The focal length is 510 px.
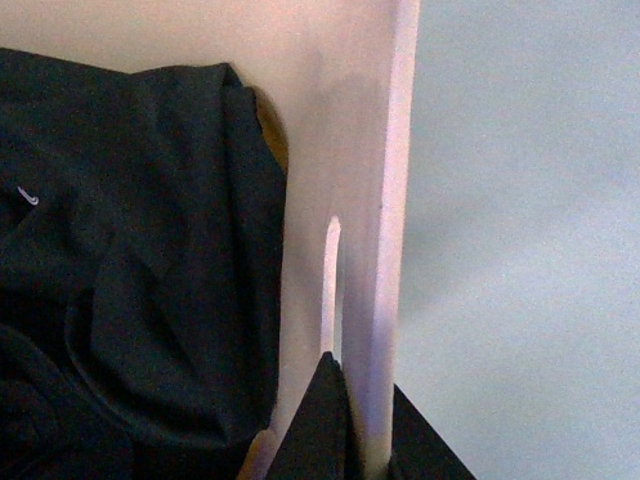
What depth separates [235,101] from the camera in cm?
21.7

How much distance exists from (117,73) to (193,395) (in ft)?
0.473

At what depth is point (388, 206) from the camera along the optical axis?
0.230ft

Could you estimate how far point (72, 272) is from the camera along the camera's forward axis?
0.709 ft

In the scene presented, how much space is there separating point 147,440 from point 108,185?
104 mm

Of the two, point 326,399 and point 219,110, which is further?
point 219,110

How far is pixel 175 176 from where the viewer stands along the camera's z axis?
209 millimetres

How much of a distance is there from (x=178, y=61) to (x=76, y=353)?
0.136 meters

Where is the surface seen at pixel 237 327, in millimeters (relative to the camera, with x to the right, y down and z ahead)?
(-33, 35, 201)

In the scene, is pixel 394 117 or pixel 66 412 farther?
pixel 66 412

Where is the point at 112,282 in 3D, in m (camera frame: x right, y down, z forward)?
(-0.083, 0.017, 0.200)

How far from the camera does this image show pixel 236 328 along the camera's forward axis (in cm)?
20.0

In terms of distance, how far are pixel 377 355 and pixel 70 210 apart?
0.187m

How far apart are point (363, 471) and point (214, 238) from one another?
14.2 cm

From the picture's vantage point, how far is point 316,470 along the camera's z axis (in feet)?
0.220

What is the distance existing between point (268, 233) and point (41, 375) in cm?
11.3

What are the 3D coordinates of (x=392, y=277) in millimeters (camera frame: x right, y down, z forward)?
(10, 5, 72)

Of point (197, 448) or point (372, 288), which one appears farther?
point (197, 448)

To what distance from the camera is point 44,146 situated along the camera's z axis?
204mm

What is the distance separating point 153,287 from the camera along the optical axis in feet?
0.658

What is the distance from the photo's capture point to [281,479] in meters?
0.066
